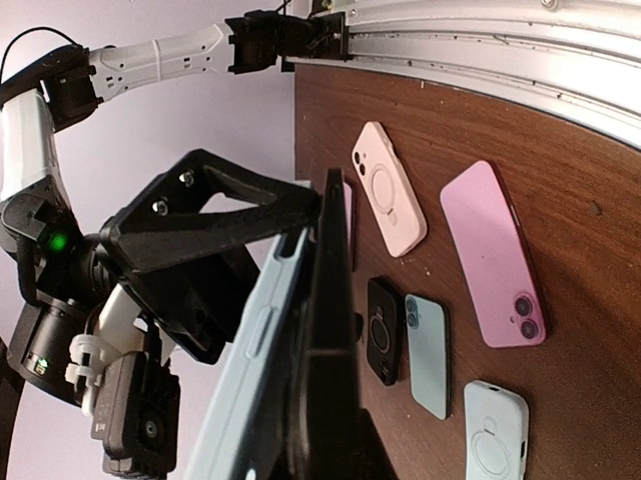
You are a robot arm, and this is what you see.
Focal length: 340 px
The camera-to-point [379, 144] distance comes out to 0.363 meters.
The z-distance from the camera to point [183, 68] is 0.374 meters.
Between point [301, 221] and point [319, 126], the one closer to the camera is point [301, 221].
